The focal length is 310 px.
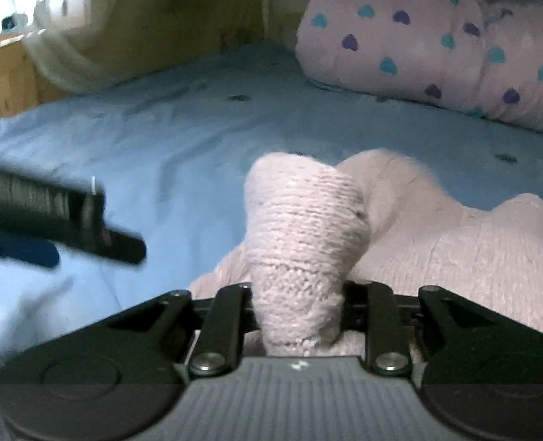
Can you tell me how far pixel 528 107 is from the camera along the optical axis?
19.09 inches

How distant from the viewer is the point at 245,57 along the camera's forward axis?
4.113 feet

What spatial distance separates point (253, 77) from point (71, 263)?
2.931ft

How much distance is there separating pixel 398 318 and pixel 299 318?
0.028 m

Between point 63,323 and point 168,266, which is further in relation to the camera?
point 168,266

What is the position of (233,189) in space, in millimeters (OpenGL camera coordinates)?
(-43, 35, -355)

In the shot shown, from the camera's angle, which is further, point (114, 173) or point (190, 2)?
point (190, 2)

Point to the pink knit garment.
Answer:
(309,238)

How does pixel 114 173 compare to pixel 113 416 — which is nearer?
pixel 113 416

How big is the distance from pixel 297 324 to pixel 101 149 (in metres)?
0.541

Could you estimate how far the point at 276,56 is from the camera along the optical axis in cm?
131.4

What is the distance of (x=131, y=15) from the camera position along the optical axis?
0.806 metres

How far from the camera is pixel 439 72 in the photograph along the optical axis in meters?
0.576

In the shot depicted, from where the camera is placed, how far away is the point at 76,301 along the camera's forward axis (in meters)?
0.212

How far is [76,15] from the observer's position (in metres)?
0.654

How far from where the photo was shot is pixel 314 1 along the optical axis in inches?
26.84

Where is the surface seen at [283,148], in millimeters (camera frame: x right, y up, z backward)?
(17, 107, -456)

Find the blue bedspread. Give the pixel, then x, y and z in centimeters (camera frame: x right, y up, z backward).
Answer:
(170, 137), at (-18.1, 14.3, -51.9)

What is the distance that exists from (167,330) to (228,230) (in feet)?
0.724
